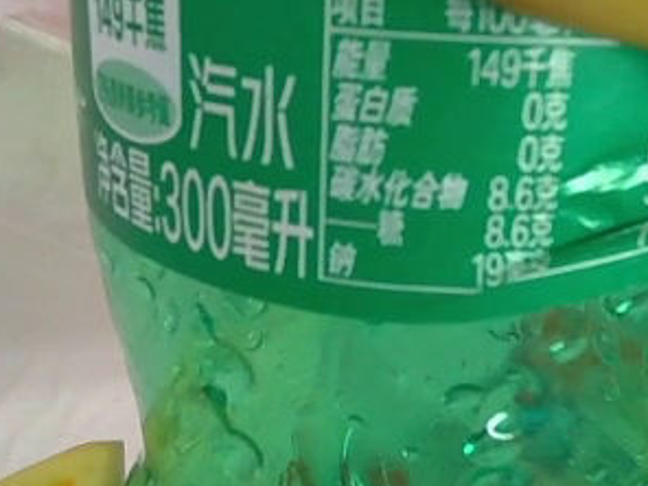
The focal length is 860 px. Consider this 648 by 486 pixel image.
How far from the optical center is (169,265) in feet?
0.215

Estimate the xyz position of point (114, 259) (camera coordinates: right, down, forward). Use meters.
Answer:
(-0.017, 0.001, 0.072)

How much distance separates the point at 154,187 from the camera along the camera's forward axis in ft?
0.208

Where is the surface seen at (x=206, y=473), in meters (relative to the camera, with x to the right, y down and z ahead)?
(-0.009, 0.018, 0.069)

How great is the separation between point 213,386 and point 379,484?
14 millimetres

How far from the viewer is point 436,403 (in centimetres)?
6.1

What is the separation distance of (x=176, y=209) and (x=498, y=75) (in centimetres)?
2.5

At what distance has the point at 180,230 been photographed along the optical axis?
6.3 cm

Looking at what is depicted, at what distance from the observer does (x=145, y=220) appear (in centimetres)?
6.5

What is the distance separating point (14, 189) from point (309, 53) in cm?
11.4

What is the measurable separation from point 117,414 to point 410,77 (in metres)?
0.238

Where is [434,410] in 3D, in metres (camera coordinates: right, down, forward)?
(0.008, 0.012, 0.061)

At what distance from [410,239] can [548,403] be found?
1.6 cm

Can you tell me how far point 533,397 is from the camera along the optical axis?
0.199 ft

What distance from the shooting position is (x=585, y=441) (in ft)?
0.207

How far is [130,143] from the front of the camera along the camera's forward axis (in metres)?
0.064

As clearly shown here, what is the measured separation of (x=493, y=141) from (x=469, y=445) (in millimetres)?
22

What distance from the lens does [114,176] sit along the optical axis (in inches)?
2.63
